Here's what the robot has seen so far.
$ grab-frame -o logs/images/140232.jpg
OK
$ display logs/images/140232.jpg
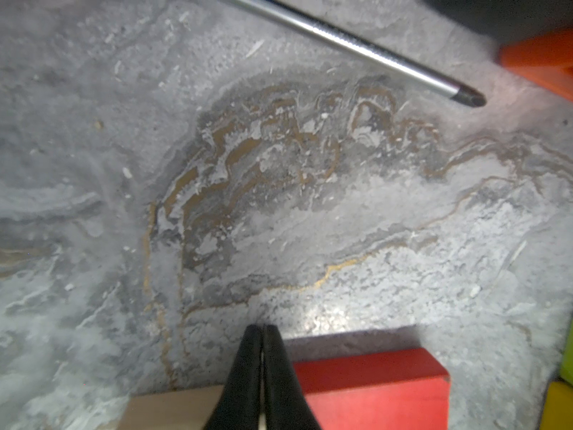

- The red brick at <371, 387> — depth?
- 96mm or so.
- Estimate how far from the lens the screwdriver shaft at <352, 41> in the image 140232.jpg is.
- The screwdriver shaft at <352, 41> in the image 140232.jpg sits about 86mm away.
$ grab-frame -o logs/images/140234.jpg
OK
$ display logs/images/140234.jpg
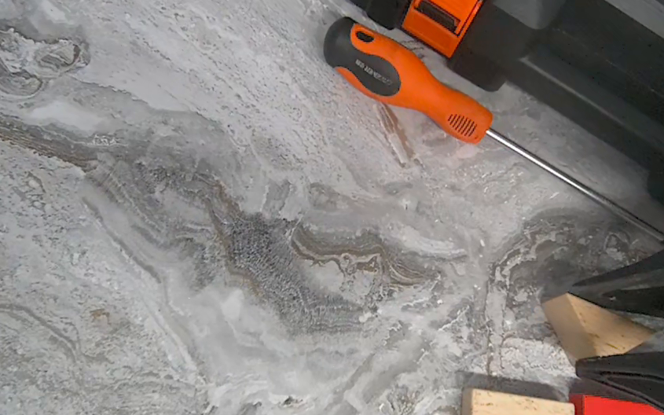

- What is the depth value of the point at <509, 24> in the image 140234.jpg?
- About 292mm from the camera.
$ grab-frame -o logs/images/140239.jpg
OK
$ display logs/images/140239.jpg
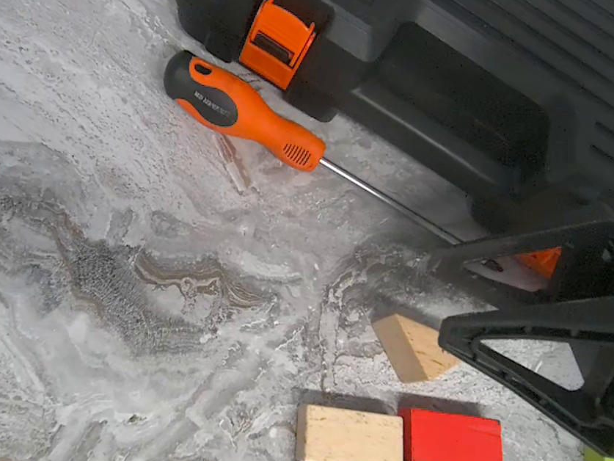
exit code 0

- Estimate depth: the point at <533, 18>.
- Maybe 344mm.
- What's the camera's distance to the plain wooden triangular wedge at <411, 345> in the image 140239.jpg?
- 303mm, roughly.
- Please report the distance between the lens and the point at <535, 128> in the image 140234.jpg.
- Maybe 346mm.
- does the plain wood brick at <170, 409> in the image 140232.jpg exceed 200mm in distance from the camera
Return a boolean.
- False
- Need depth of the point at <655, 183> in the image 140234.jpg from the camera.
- It's roughly 328mm from the lens.
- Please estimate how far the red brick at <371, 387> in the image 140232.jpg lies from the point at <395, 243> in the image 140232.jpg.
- About 52mm.
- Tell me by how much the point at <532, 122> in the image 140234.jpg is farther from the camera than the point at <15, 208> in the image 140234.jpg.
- By about 60mm.
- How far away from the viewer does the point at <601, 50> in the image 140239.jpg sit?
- Roughly 355mm.
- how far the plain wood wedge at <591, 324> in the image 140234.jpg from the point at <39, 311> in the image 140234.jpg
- I get 291mm.
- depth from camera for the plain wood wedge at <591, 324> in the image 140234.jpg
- The plain wood wedge at <591, 324> in the image 140234.jpg sits about 281mm away.
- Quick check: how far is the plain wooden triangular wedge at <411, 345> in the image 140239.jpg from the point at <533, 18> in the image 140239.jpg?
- My estimate is 202mm.
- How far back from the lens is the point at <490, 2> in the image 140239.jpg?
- The point at <490, 2> in the image 140239.jpg sits about 337mm away.
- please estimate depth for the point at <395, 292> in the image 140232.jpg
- Its depth is about 108mm.
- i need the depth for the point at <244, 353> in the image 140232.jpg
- The point at <244, 353> in the image 140232.jpg sits about 78mm away.
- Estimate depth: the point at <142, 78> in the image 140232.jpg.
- 75mm from the camera.
